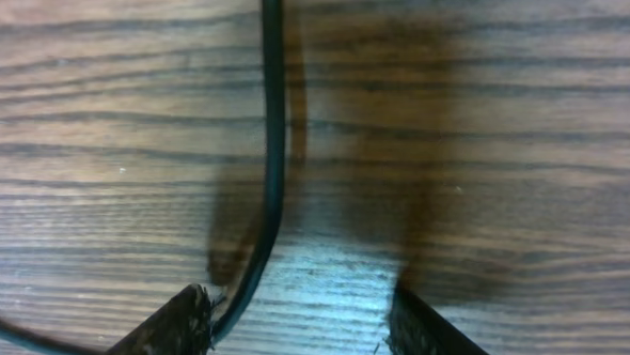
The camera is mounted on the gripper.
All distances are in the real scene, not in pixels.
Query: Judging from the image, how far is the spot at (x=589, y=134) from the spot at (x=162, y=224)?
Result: roughly 10.8 cm
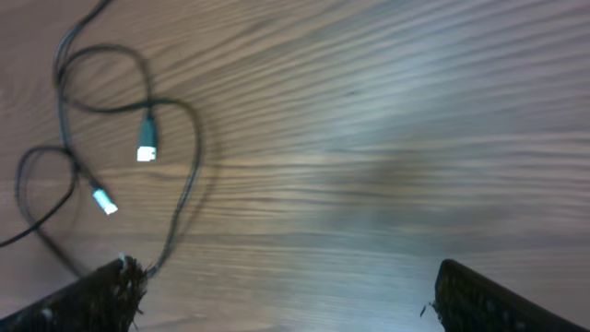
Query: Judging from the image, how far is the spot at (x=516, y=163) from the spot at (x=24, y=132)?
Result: roughly 52.9 cm
